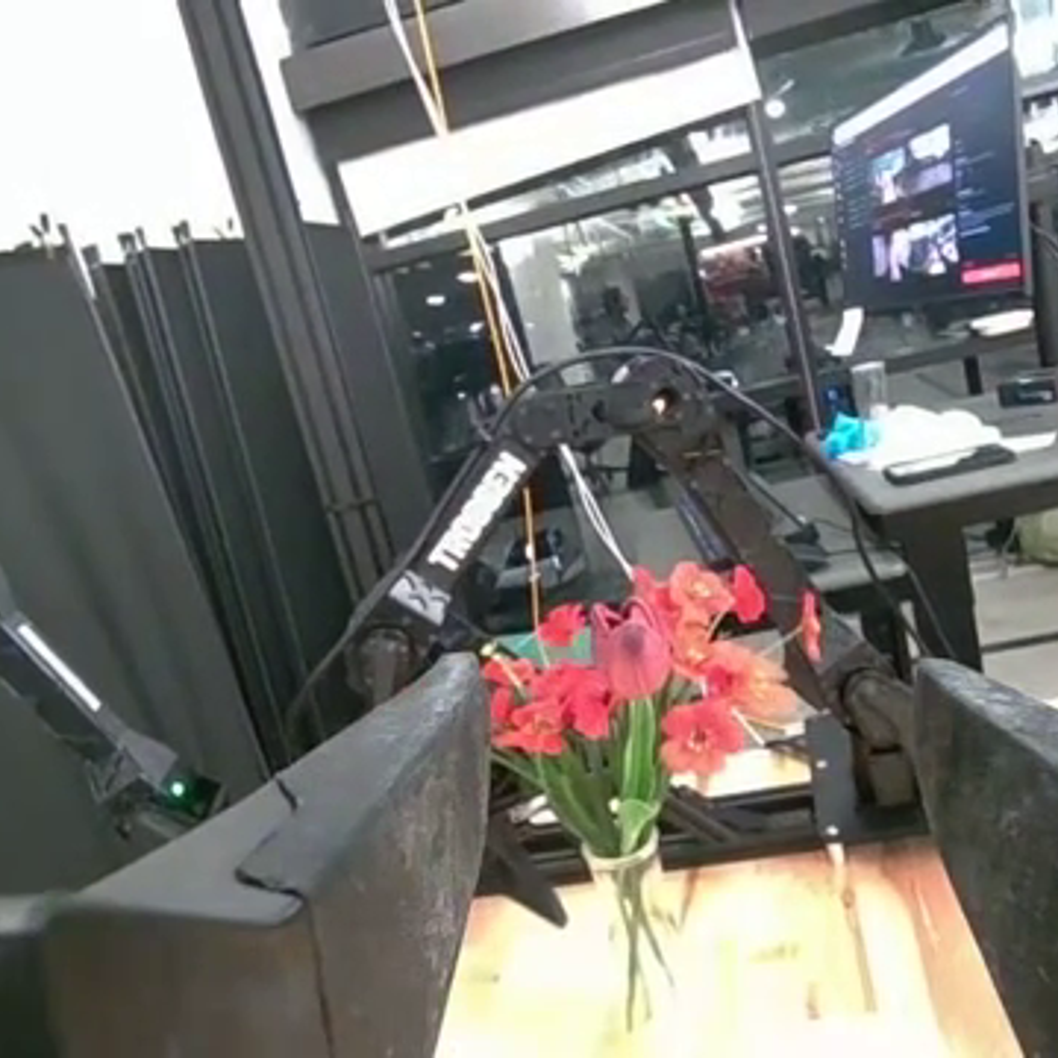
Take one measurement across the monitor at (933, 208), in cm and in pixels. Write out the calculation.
Real size: about 30.0 cm
Endpoints: (920, 74), (943, 302)
Size in pixels = sqrt((943 - 920)^2 + (302 - 74)^2) = 229 px
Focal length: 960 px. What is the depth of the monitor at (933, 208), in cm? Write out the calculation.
Distance = focal length * real size / size in pixels = 960 * 30.0 / 229 = 125.8 cm
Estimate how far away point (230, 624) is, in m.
2.651
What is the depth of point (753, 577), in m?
0.701
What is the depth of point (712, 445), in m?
0.673
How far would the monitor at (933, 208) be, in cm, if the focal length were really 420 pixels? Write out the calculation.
Distance = focal length * real size / size in pixels = 420 * 30.0 / 229 = 55.0 cm
